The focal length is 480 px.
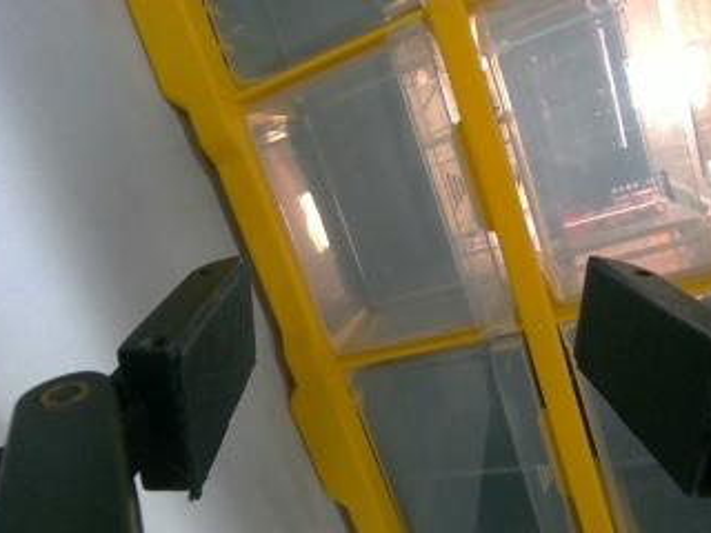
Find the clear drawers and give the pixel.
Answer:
(378,234)

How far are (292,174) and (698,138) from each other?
5.87 inches

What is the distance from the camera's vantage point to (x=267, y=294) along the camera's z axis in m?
0.210

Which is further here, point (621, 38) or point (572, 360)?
point (572, 360)

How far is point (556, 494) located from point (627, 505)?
30 millimetres

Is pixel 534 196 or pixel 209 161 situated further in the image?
pixel 209 161

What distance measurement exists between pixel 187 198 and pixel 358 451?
0.435ft

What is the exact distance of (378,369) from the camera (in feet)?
0.706

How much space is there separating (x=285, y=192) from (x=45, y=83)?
0.088m

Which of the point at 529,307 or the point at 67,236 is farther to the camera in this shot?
the point at 529,307

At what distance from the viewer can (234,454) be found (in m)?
0.181

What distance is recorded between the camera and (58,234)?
140mm

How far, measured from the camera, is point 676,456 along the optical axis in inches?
2.81

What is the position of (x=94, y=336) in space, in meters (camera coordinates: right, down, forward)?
(-0.076, 0.020, 0.142)

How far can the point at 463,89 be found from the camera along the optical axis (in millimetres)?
172

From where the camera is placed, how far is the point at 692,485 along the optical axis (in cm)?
6.8

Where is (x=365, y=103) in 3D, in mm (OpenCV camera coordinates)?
(4, -62, 184)

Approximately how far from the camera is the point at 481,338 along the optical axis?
0.191 m
